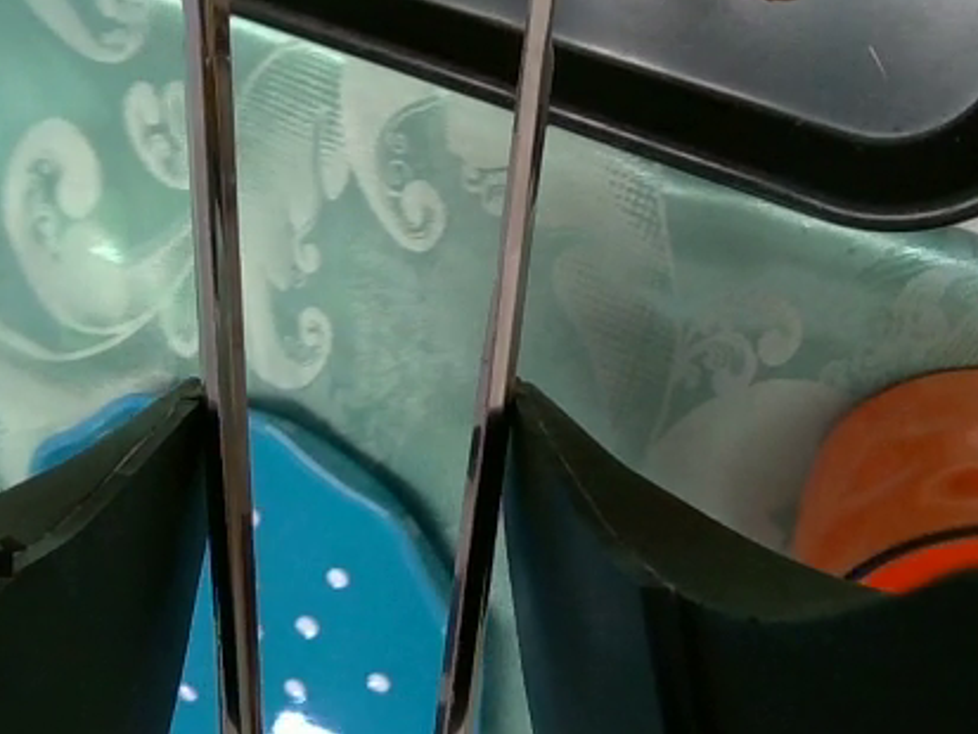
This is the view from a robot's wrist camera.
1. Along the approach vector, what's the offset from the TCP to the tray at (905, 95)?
8.7 cm
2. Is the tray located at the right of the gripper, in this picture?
yes
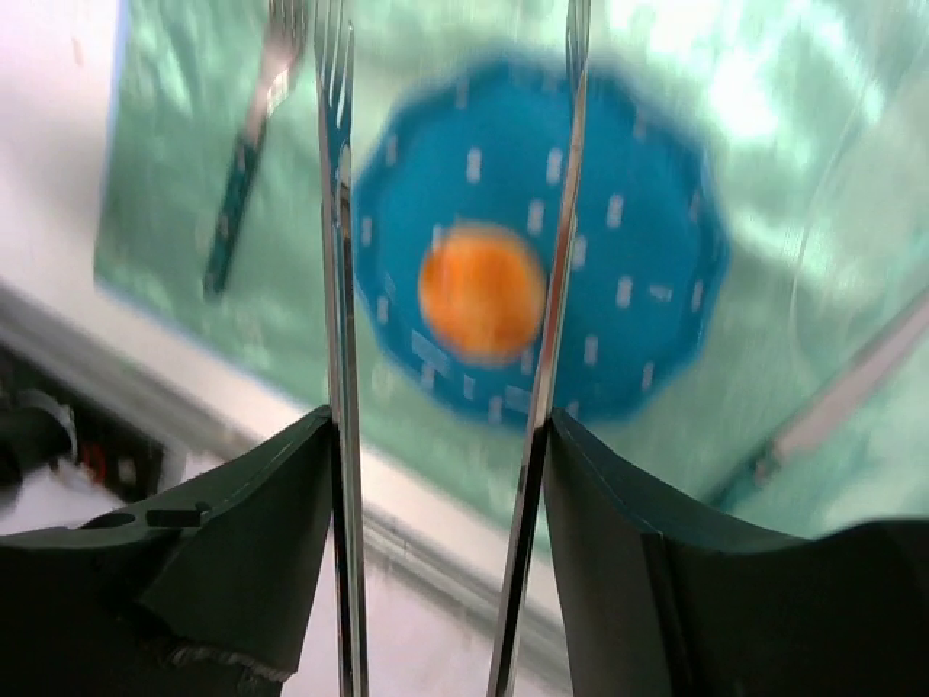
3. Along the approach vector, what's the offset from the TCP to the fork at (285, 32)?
24.6 cm
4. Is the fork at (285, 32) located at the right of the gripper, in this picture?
no
